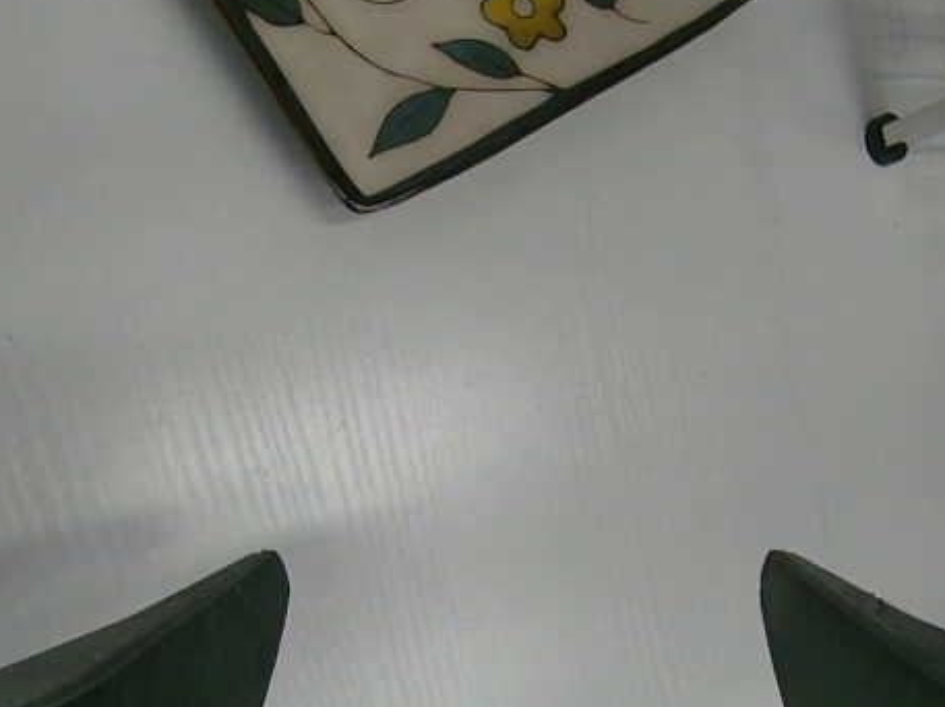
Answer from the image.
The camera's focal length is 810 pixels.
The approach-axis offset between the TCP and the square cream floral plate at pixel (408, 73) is 18.4 cm.
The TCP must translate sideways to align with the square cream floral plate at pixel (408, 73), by 3.8 cm to the left.
